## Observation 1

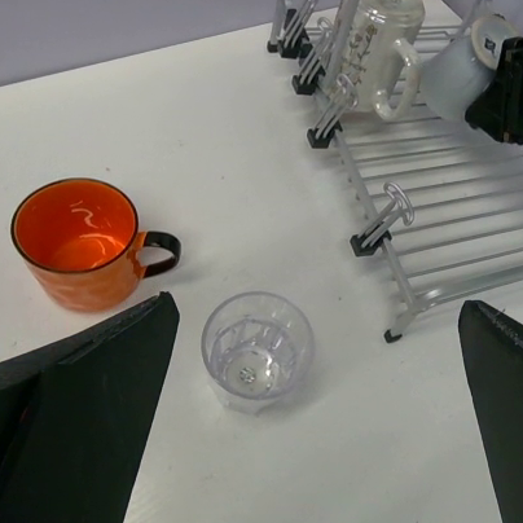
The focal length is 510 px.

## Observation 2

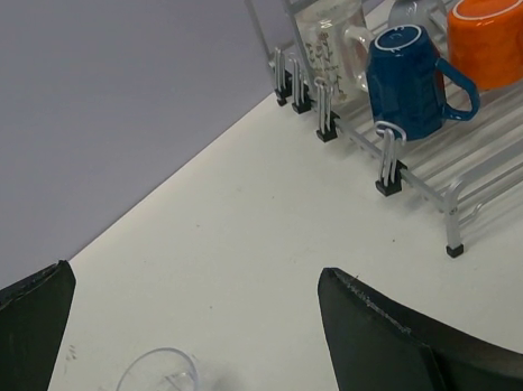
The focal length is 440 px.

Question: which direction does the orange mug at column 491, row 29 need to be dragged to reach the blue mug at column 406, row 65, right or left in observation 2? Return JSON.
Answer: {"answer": "left"}

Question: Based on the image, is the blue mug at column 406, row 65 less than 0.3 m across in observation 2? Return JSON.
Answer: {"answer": true}

